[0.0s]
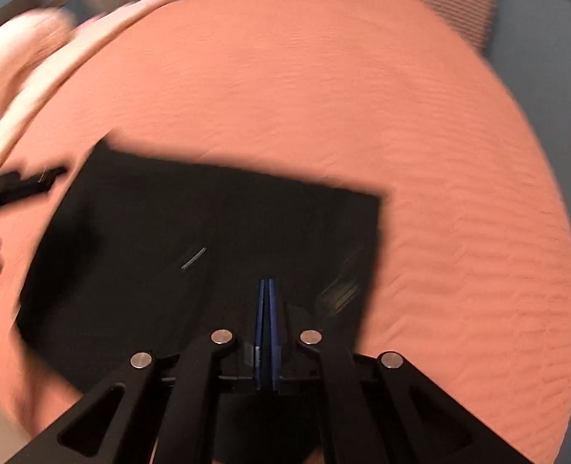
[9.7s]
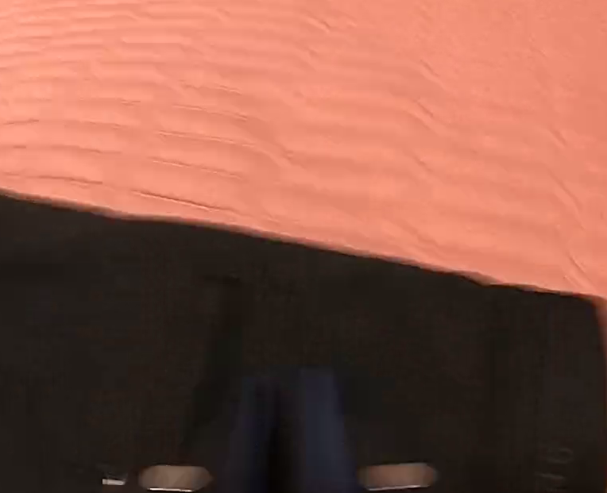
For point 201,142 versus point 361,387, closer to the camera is point 361,387.
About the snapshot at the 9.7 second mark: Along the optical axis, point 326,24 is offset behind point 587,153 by 0.065m.
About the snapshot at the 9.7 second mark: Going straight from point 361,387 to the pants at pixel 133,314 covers 0.083m.
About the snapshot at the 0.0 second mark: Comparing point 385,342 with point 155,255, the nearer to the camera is point 385,342.
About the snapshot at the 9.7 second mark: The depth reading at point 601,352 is 0.152m.
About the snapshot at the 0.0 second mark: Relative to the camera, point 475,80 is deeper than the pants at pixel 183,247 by 0.102m.
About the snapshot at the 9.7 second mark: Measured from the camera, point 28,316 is 0.169m away.
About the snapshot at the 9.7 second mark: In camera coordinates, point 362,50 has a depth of 0.257m.
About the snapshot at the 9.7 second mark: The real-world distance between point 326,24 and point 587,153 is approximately 0.165m.
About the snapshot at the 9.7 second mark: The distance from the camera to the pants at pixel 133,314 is 0.167m.
